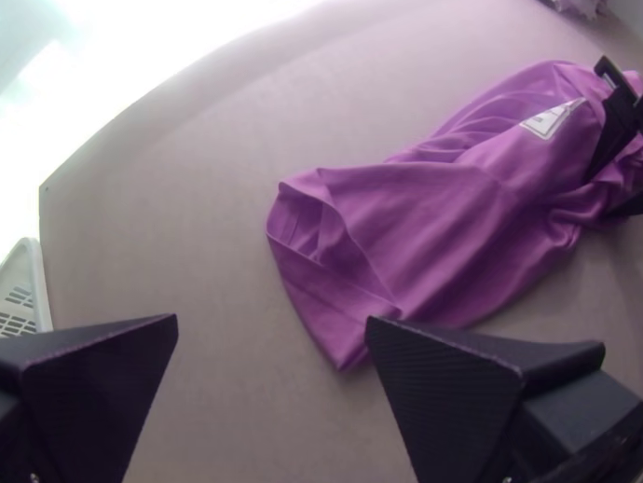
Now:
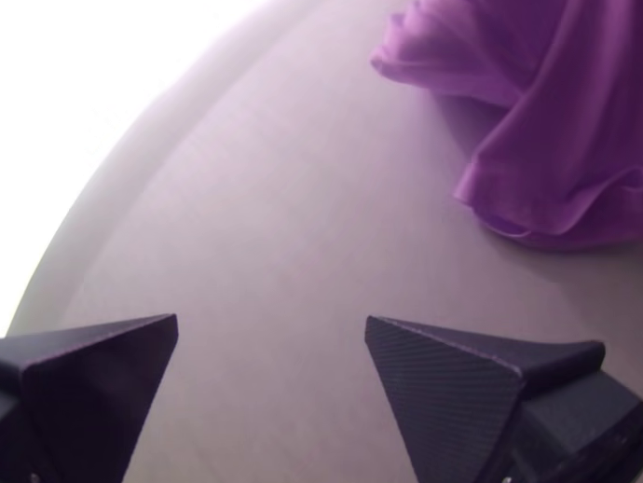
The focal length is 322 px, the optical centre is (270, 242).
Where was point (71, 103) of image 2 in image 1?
out of view
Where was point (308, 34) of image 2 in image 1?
[452, 13]
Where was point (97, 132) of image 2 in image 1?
[238, 13]
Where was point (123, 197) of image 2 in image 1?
[272, 59]
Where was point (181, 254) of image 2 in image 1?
[328, 107]
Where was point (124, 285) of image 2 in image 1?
[261, 117]
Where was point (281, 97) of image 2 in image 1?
[427, 42]
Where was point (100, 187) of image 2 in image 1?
[245, 48]
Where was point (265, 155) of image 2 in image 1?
[410, 70]
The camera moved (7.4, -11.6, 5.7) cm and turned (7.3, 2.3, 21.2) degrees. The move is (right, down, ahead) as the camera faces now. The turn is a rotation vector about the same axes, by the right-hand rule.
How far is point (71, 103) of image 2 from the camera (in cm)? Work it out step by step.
In image 1: out of view, so can't triangulate
Estimated depth ~ 39.5 cm
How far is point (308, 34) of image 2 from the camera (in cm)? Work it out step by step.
In image 1: (452, 13)
Lens distortion: too large to triangulate
Estimated depth ~ 30.3 cm
